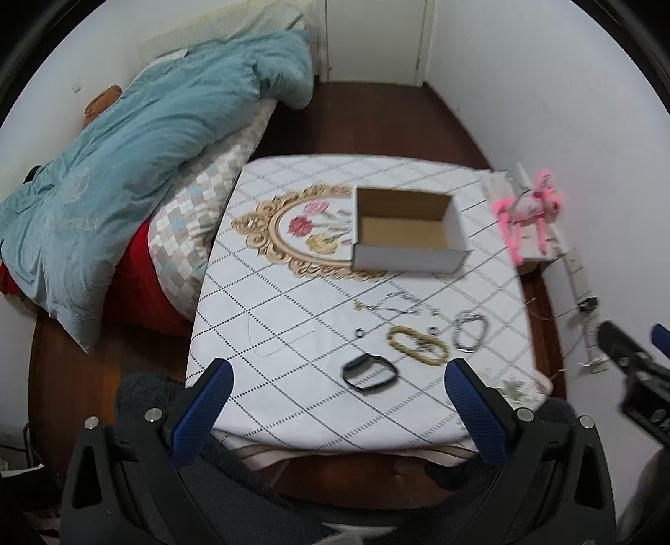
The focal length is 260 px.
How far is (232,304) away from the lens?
0.385 metres

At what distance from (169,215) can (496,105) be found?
4.848 feet

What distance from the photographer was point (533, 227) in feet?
2.515

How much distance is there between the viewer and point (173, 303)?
469 millimetres

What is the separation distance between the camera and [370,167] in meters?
0.525

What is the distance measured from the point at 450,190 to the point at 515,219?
1.625ft

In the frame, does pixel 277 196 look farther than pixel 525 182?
No

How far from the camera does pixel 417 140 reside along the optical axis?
1305mm

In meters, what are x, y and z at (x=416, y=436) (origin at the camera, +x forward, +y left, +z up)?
(0.297, -0.107, -0.207)

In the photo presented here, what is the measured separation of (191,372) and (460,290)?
0.450 meters

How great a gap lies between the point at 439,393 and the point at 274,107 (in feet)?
3.429

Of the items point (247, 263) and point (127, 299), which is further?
point (127, 299)

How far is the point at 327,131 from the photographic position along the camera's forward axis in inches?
52.43

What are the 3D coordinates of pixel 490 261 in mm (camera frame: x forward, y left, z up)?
(418, -286, 45)

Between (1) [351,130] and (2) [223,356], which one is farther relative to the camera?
(1) [351,130]

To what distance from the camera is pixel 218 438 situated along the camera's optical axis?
300 mm

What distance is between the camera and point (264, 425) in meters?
0.305
